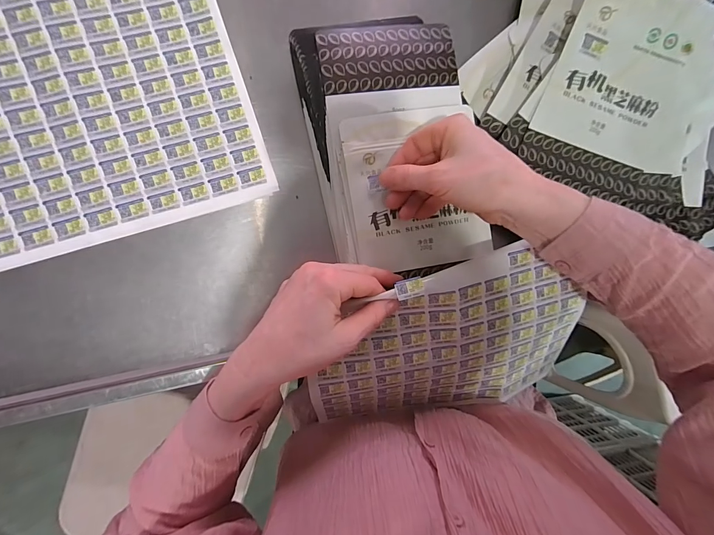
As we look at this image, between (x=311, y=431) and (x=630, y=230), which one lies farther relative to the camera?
(x=311, y=431)

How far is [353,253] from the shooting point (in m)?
0.341

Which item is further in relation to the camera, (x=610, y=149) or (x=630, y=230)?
(x=610, y=149)

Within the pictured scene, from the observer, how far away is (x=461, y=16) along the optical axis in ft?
1.206

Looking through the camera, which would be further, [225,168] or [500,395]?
[500,395]

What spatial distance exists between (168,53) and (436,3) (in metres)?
0.272

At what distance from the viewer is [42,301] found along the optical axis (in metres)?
0.323

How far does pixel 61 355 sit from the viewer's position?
1.069 feet

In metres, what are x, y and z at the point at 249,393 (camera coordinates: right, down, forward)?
(-0.081, 0.094, 0.262)

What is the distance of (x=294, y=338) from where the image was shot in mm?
258

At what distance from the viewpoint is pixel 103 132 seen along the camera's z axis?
1.040ft

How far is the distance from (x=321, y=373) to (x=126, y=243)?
221 mm

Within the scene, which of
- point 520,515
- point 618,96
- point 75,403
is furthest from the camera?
point 618,96

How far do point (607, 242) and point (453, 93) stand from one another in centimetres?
20.4

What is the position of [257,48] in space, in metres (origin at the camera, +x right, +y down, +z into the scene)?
(-0.095, -0.210, 0.333)

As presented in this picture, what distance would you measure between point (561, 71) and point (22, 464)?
1.561 meters

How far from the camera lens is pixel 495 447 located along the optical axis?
0.297m

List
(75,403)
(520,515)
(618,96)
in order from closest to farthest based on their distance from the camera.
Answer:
(520,515) → (75,403) → (618,96)

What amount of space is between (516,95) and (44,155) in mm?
452

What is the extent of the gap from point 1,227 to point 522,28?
0.534 metres

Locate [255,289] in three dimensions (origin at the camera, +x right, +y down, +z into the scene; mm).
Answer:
(-102, 22, 351)

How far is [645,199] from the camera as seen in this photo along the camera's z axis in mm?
383

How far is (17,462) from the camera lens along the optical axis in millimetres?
1013
